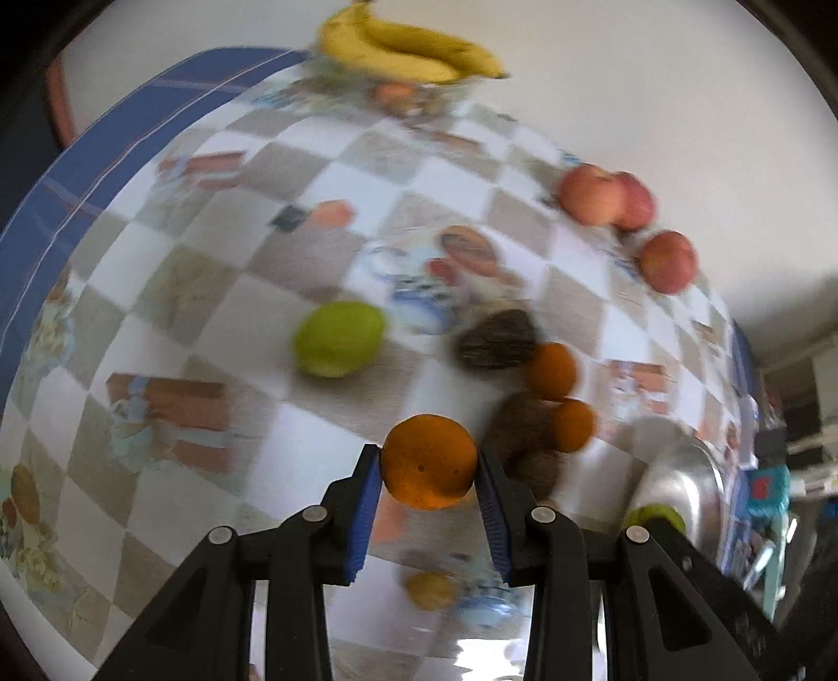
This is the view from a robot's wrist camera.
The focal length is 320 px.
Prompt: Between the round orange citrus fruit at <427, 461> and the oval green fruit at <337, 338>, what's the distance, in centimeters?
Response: About 7.6 centimeters

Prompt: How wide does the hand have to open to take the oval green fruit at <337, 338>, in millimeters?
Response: About 47 millimeters

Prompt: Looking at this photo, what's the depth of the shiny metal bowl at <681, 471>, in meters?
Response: About 0.238 meters

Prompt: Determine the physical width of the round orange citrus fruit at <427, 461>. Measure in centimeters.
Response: About 3.4 centimeters

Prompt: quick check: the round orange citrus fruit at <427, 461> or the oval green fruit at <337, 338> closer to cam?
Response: The round orange citrus fruit

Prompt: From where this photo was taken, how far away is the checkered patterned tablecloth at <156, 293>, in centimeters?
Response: About 15.3 centimeters

